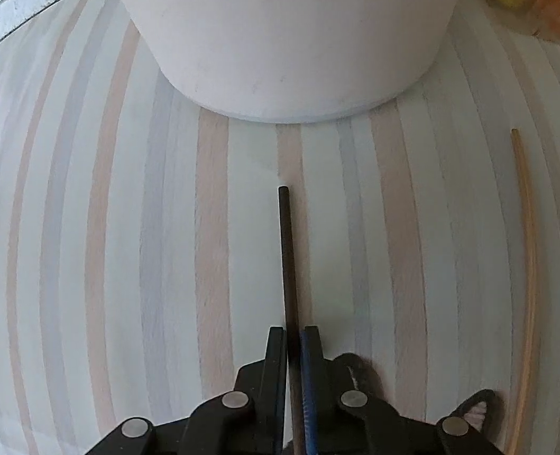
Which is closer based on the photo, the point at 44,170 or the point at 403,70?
the point at 403,70

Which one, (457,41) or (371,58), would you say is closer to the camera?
(371,58)

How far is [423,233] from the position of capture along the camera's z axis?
121mm

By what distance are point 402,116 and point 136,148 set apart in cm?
12.6

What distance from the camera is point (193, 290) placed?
0.127 meters

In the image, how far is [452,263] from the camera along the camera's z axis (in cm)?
11.7

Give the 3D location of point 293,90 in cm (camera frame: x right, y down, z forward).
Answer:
(0.5, -5.1, 11.3)

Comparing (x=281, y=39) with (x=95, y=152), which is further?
(x=95, y=152)

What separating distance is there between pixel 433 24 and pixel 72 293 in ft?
0.648

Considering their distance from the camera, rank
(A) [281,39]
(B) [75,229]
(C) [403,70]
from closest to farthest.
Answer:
(A) [281,39] < (C) [403,70] < (B) [75,229]

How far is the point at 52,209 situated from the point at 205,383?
124 mm

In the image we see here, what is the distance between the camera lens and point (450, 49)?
138mm

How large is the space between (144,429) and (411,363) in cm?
9.9

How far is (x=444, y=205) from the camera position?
12.2 cm

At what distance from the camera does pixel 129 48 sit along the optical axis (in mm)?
162

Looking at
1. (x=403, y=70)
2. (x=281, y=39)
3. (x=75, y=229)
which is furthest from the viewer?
(x=75, y=229)

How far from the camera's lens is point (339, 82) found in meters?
0.110

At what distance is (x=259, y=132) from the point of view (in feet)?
0.452

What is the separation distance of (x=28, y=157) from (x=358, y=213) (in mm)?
197

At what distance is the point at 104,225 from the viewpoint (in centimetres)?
13.8

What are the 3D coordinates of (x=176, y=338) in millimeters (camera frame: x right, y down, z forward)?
(-43, 45, 123)

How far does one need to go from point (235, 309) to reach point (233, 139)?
7.3 centimetres

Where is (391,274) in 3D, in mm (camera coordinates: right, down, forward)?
(43, 18, 119)
